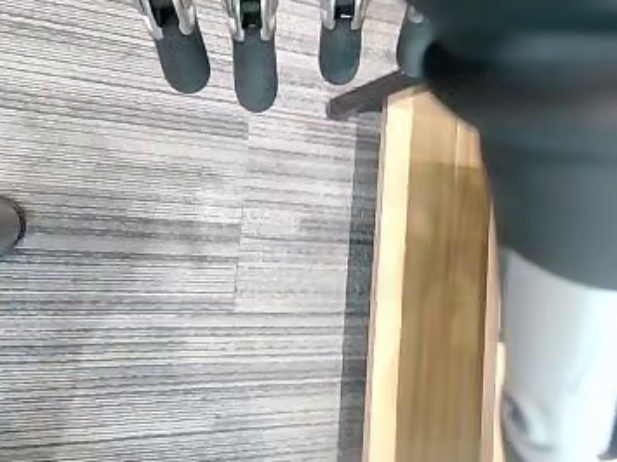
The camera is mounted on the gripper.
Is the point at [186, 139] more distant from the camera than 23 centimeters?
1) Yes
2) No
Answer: 1
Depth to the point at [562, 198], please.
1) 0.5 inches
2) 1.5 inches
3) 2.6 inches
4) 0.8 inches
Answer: 3
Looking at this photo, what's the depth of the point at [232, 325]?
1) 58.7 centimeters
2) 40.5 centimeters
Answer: 1
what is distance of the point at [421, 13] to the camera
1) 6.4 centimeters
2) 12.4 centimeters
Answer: 1
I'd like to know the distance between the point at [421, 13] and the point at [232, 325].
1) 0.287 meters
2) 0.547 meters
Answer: 2
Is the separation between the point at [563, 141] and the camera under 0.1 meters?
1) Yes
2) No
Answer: 1
